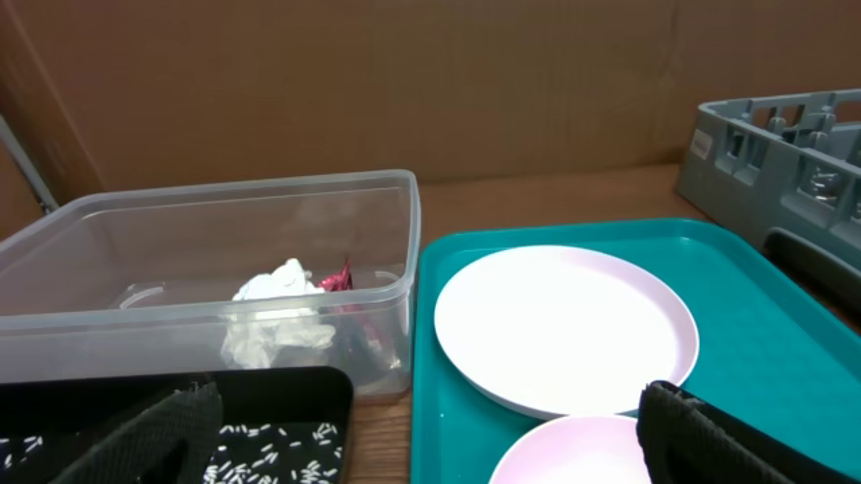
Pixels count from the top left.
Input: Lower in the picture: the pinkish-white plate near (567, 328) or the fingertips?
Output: the fingertips
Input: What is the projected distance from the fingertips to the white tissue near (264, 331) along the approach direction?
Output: 13.3cm
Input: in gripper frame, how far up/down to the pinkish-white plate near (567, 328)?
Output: down: 13.5cm
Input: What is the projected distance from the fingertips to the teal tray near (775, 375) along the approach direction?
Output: 15.0cm
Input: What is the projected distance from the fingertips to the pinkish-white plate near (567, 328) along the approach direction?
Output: 20.4cm
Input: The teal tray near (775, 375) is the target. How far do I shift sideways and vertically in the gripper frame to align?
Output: right: 23.0cm; down: 13.4cm
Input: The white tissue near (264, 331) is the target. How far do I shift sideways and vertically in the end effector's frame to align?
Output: left: 9.6cm; down: 8.5cm
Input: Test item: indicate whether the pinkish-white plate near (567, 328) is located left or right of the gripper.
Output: right
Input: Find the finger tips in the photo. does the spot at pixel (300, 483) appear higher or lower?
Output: lower
